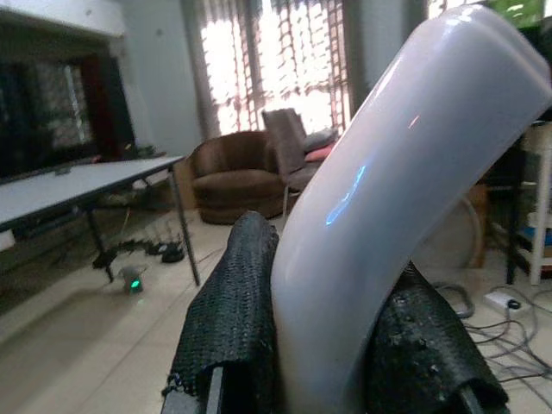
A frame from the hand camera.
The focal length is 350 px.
Operator: Tell me the distance between the camera and the point at (327, 346).
Robot: roughly 63 millimeters
Operator: Find the distance between the point at (327, 346) and the point at (295, 379).
Robot: roughly 10 millimeters
Operator: is the point at (550, 313) further away than 500 millimeters from cam
Robot: yes
Operator: What's the distance to the point at (291, 231) from the camera position?
Robot: roughly 71 millimeters
Operator: Need depth of the point at (396, 63) from the camera.
Robot: roughly 70 millimeters
